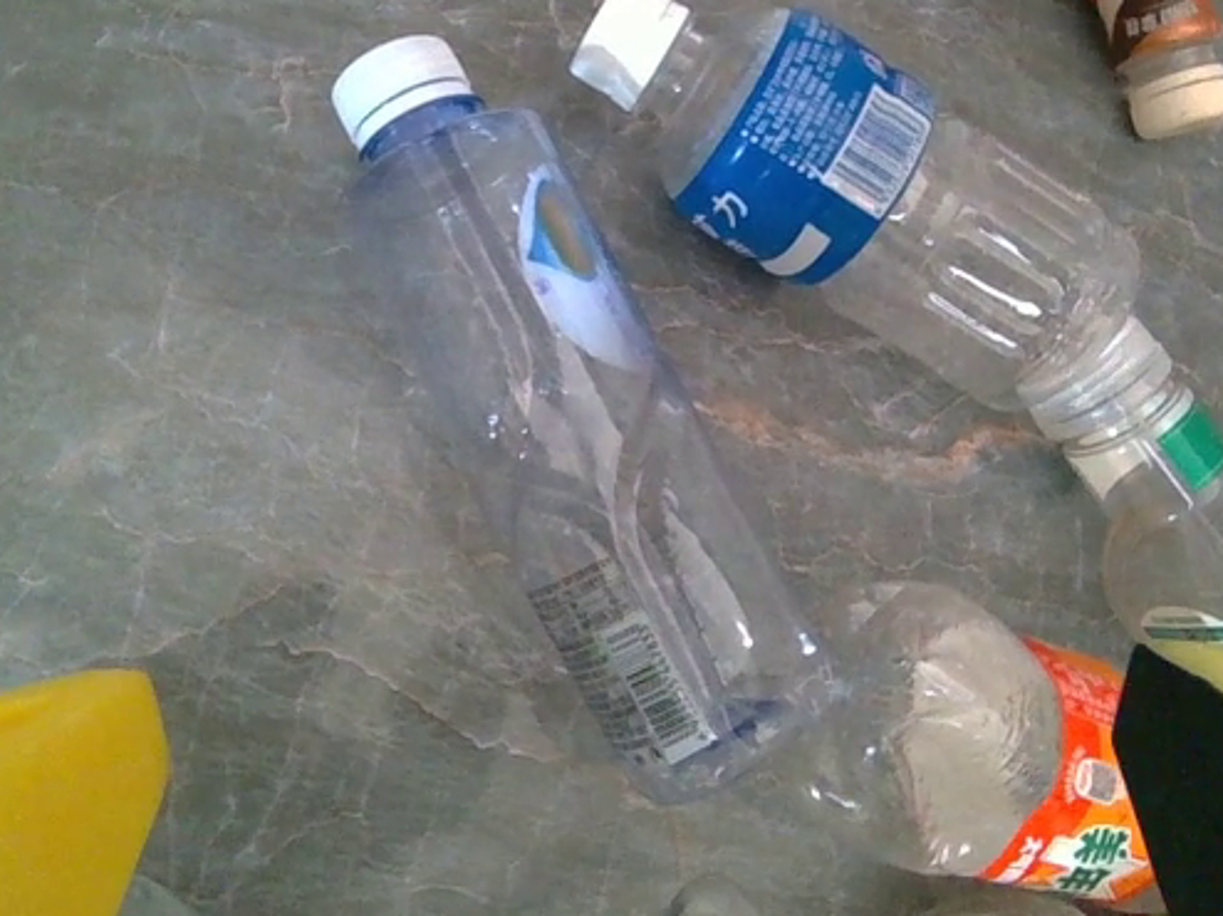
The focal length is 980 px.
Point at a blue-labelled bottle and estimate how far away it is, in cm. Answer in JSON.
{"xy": [677, 630], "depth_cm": 20.2}
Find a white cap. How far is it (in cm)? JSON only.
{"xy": [639, 23], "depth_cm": 24.9}
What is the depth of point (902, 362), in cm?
30.2
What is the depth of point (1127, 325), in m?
0.274
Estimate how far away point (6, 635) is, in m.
0.205
